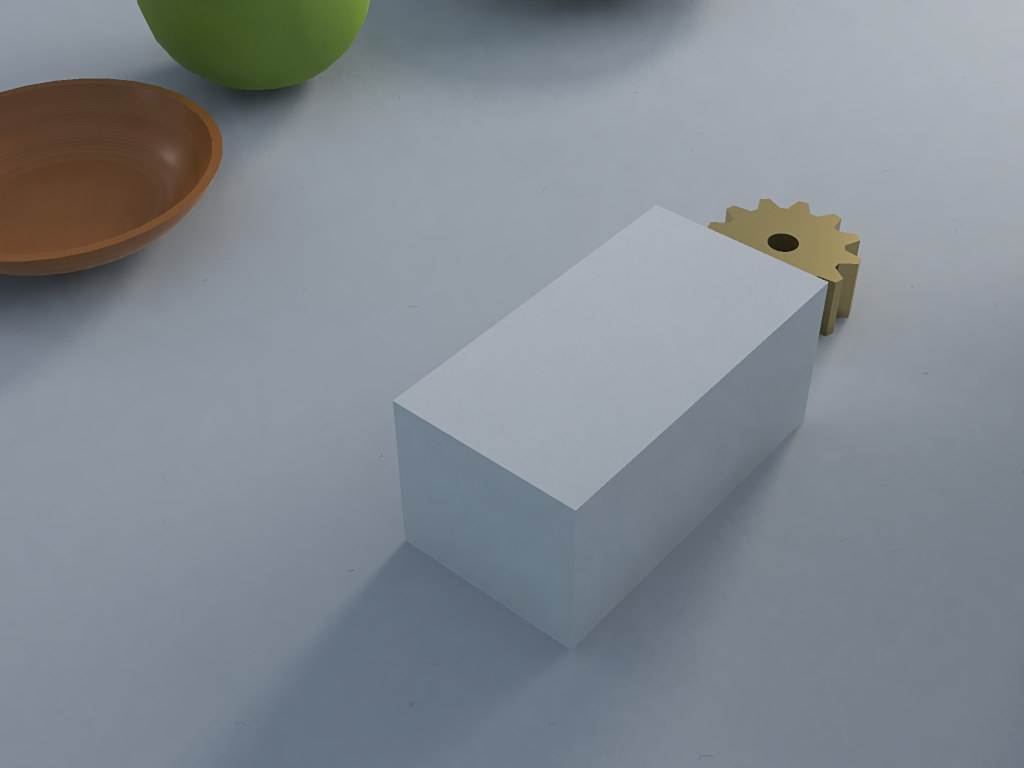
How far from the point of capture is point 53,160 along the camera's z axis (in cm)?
42.8

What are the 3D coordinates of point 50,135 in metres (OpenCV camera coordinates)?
(-0.142, -0.077, 0.431)

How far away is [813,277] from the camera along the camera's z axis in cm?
31.9

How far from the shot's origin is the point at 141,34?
1.631ft

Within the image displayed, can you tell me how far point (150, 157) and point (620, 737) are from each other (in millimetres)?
242

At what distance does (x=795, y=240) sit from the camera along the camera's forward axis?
372mm

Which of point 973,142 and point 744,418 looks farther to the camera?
point 973,142

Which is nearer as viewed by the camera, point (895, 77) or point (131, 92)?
point (131, 92)

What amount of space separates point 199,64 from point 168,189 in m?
0.050

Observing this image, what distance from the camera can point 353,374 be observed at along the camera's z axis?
0.360 m

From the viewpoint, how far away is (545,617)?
294 mm

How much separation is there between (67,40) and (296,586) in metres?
0.273

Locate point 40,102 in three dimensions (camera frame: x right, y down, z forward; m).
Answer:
(-0.145, -0.087, 0.431)

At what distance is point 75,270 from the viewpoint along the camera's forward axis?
379 millimetres

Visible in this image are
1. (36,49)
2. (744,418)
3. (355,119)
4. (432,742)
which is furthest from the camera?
(36,49)

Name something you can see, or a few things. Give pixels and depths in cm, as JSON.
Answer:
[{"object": "block", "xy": [606, 418], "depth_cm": 28.4}]

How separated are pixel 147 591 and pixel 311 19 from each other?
0.661 feet

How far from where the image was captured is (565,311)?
1.018 ft
